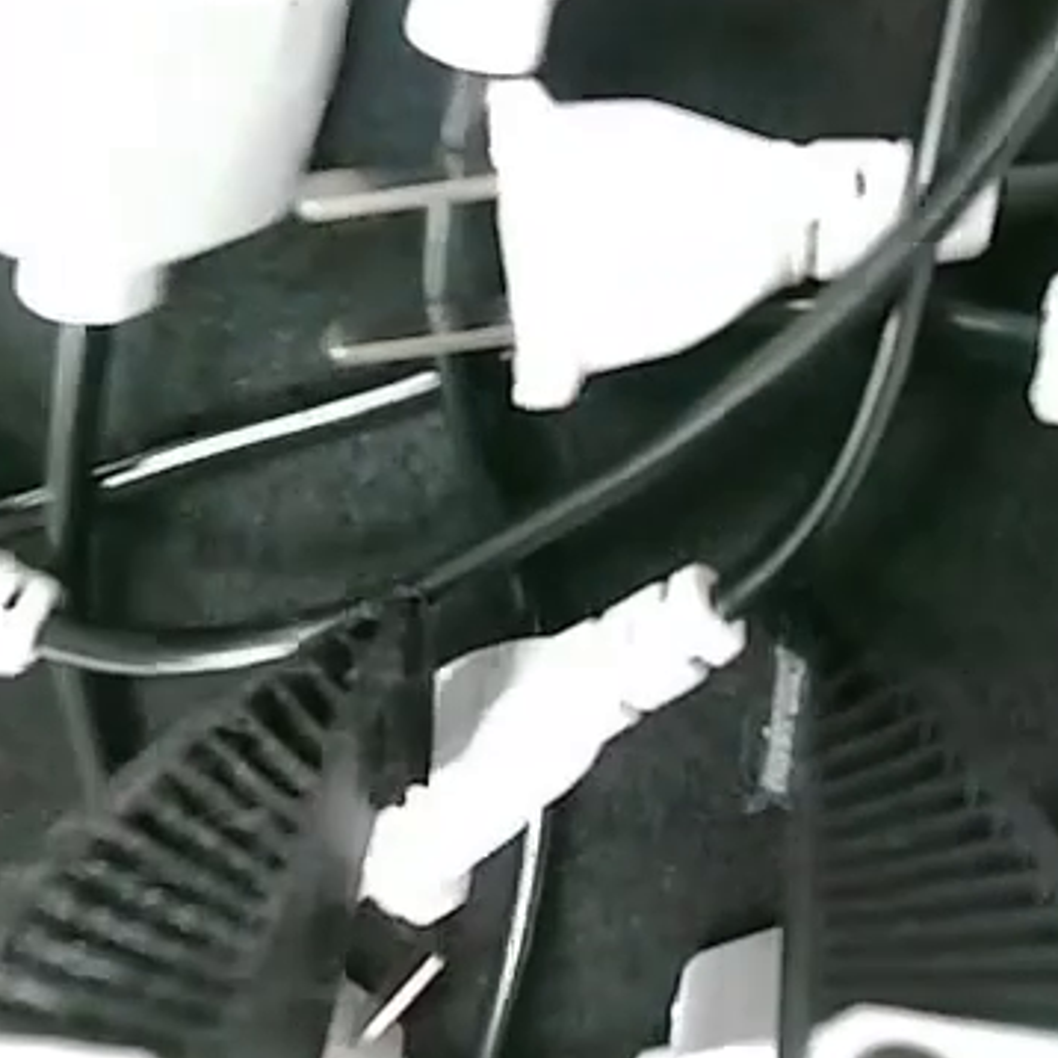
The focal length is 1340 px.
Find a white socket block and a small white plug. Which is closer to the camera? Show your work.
White socket block: pixel (122, 36), depth ≈ 9.4 cm
Small white plug: pixel (539, 722), depth ≈ 12.3 cm
Comparison: 9.4 < 12.3
Closer to the camera: white socket block
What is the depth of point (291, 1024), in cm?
9.4
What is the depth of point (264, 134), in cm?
10.5
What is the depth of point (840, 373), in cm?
11.7
